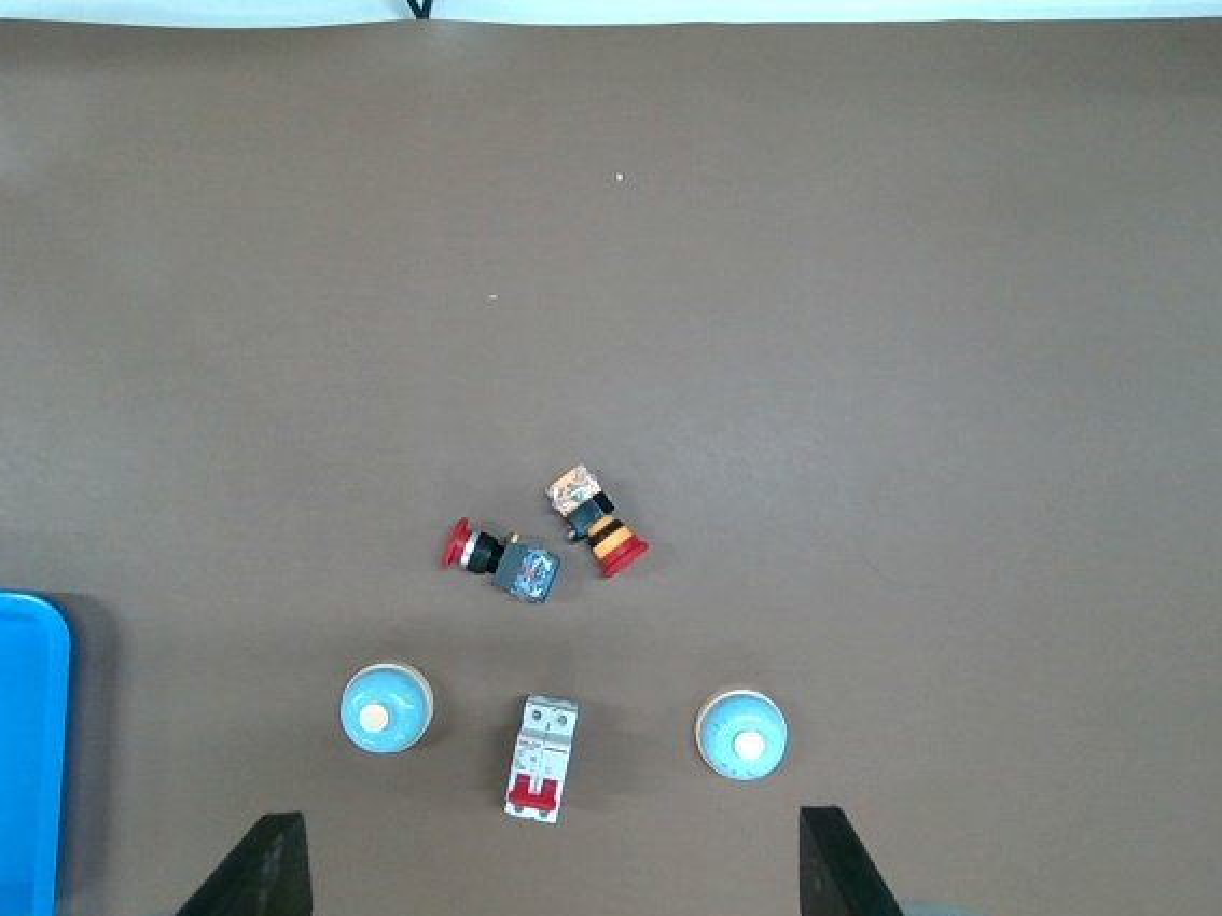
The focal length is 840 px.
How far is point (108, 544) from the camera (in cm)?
60.6
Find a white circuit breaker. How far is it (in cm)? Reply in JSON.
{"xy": [548, 720], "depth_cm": 56.3}
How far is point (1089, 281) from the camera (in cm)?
61.1
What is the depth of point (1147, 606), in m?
0.608
